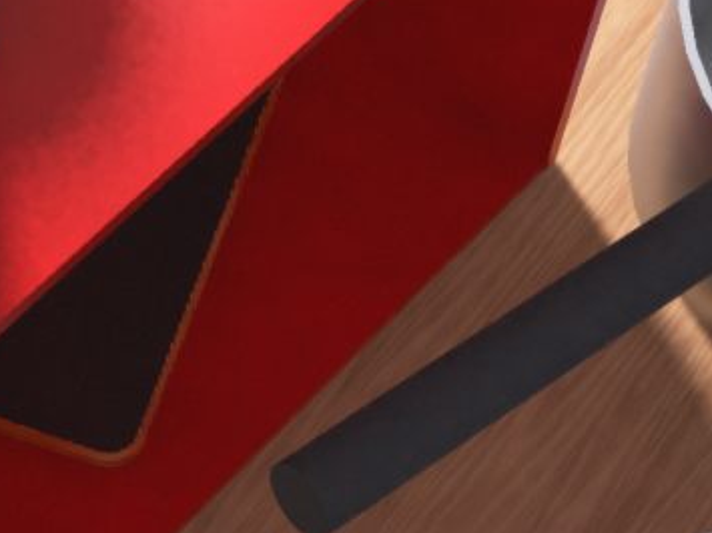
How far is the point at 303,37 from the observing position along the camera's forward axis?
0.492 meters

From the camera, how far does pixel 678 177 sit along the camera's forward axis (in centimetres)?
69.7

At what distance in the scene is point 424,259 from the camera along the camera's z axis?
72.8cm

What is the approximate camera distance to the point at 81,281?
0.706 m

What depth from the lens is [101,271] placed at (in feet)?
2.324

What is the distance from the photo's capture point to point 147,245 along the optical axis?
714 mm

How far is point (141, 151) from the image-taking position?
477 mm

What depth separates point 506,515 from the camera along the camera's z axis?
2.295 feet
